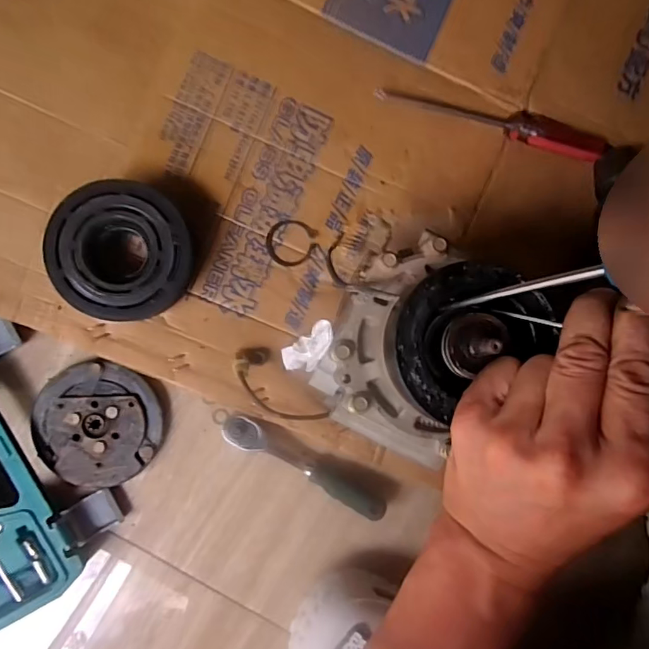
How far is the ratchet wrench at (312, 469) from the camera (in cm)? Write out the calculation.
Opposite edges: (222, 421), (386, 510)
Real span across the view ~ 15.7 cm
Span in the image = sqrt((386 - 222)**2 + (510 - 421)**2) = 187 px
Focal length ~ 490 px
Distance from the camera = focal length * real span / span in the image = 490 * 15.7 / 187 = 41.1 cm
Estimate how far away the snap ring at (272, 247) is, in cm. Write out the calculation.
Opposite edges: (265, 244), (318, 244)
Real span across the view ~ 4.5 cm
Span in the image = 318 - 265 = 53 px
Distance from the camera = focal length * real span / span in the image = 490 * 4.5 / 53 = 41.6 cm
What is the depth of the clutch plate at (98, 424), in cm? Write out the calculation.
Opposite edges: (30, 426), (165, 426)
Real span across the view ~ 10.9 cm
Span in the image = 165 - 30 = 135 px
Distance from the camera = focal length * real span / span in the image = 490 * 10.9 / 135 = 39.6 cm
